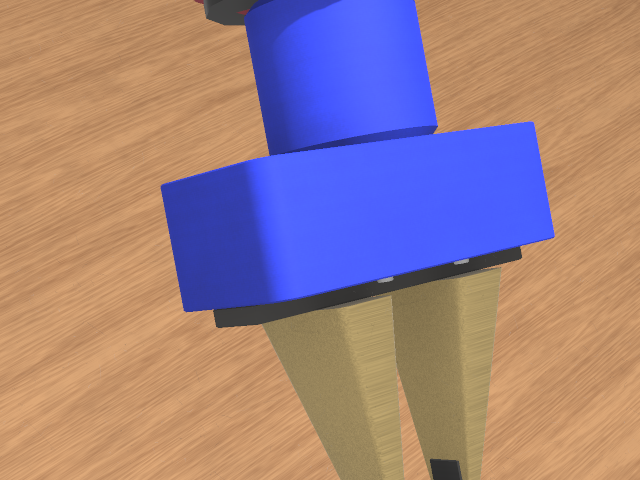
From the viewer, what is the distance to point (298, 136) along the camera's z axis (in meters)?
0.349

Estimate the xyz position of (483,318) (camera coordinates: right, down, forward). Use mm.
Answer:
(54, 26, 372)

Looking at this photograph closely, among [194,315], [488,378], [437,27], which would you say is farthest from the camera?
[437,27]

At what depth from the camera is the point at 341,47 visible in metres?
0.342

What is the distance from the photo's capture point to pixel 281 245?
31.3cm

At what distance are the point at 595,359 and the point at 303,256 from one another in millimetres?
1426

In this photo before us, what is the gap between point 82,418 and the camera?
142.9cm

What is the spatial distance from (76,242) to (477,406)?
4.229 feet

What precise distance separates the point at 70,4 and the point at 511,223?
165.7 centimetres

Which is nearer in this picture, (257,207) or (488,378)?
(257,207)

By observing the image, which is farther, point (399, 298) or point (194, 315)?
point (194, 315)

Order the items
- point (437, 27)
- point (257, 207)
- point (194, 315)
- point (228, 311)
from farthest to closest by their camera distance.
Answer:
point (437, 27), point (194, 315), point (228, 311), point (257, 207)

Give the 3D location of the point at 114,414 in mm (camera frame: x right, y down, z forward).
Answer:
(-263, 223, 1442)

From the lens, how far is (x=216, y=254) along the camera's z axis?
33.2cm

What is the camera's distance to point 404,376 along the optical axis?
1.281ft

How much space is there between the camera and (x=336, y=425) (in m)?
0.356

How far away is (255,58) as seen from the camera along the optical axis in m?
0.361

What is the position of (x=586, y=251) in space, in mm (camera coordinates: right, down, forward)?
(427, 18, 1805)

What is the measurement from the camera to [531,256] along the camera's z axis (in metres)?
1.772

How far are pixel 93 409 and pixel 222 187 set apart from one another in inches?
46.01

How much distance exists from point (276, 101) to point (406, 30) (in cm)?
4.6

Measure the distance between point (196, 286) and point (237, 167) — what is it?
0.045m

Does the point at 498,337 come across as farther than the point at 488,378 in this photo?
Yes
